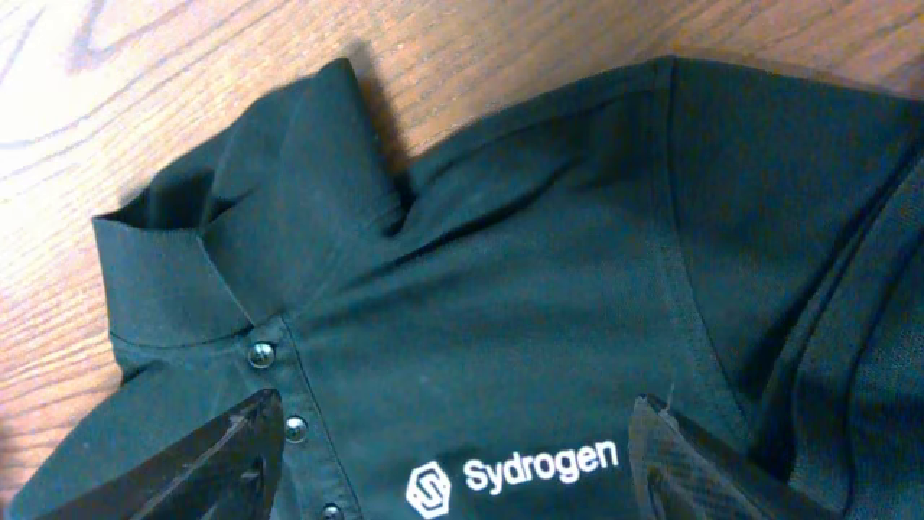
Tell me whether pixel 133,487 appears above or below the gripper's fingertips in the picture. Below
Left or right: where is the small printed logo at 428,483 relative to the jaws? left
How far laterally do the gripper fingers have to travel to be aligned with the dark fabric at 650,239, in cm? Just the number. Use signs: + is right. 6.8
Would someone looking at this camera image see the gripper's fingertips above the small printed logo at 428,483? Yes
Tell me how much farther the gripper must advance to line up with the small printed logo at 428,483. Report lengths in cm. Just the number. 7.3
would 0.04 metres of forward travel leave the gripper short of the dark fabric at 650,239 Yes
